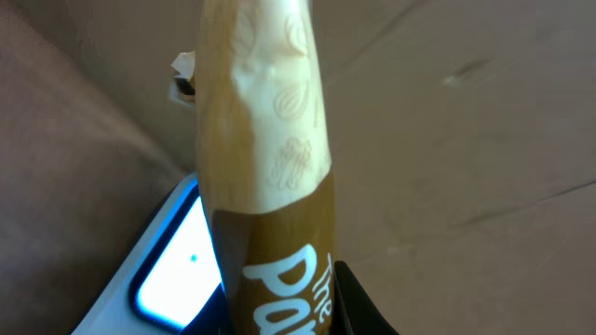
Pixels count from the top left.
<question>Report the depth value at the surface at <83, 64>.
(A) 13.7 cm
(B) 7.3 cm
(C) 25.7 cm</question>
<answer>C</answer>
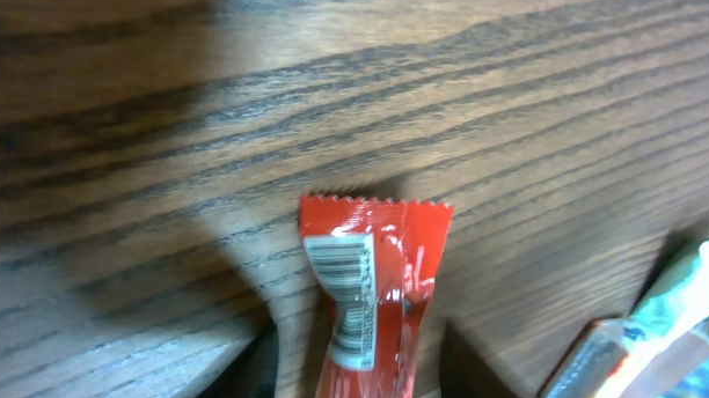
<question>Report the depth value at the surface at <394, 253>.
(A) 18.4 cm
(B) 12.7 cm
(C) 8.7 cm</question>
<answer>C</answer>
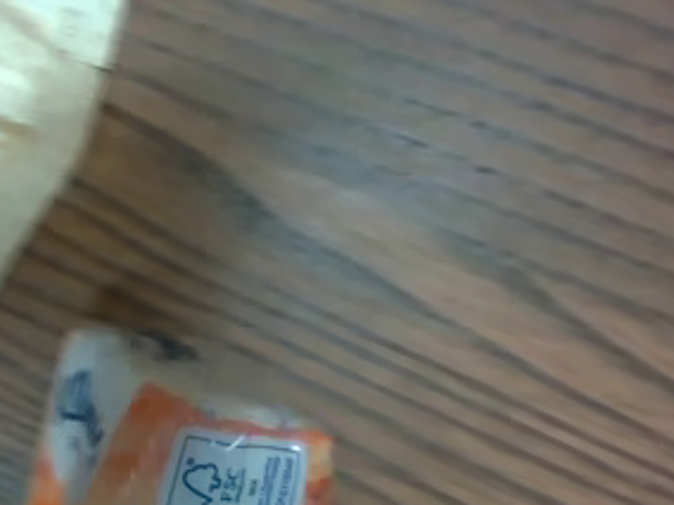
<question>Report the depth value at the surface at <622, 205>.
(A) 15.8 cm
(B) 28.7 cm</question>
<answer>A</answer>
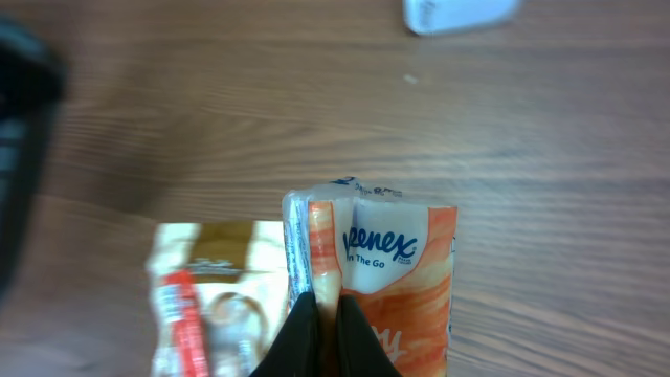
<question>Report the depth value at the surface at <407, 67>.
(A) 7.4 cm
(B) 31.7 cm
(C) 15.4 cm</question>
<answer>B</answer>
